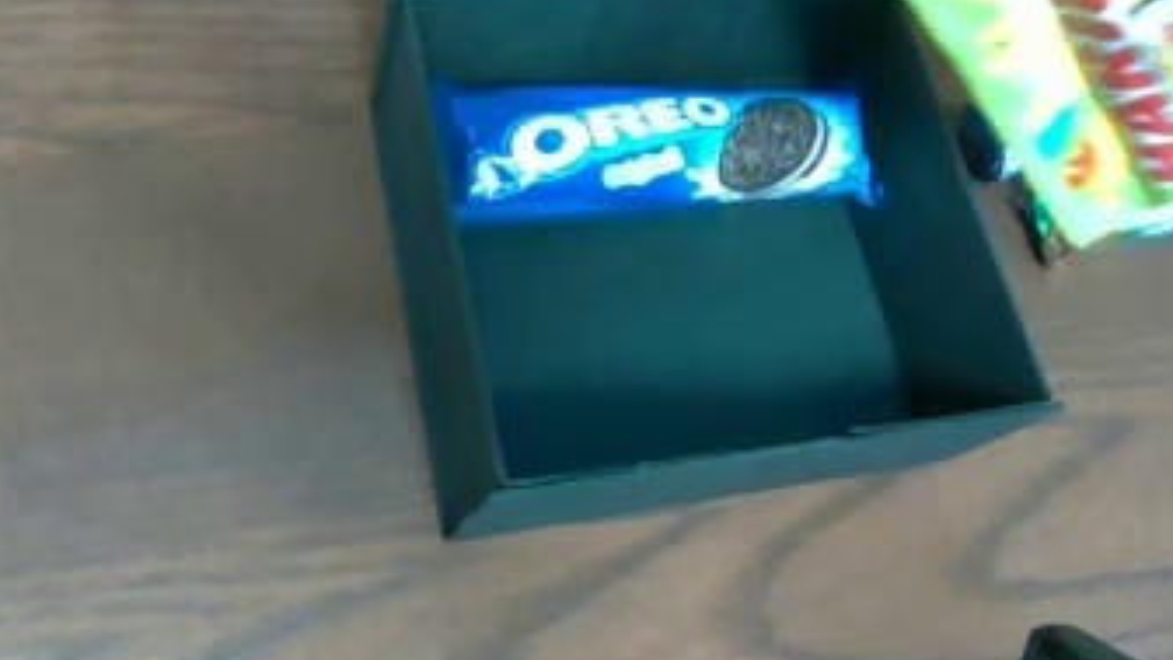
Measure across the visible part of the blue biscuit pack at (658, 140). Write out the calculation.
Real size ≈ 4.6 cm
Opposite edges: (658, 89), (658, 207)
Size in pixels = 207 - 89 = 118 px
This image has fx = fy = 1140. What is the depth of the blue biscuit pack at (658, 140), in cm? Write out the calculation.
Depth = focal length × real size / size in pixels = 1140 × 4.6 / 118 = 44.4 cm
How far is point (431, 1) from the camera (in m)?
0.404
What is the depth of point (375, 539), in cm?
39.7
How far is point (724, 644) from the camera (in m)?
0.405
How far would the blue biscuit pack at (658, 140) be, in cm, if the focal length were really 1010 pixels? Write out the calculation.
Depth = focal length × real size / size in pixels = 1010 × 4.6 / 118 = 39.4 cm
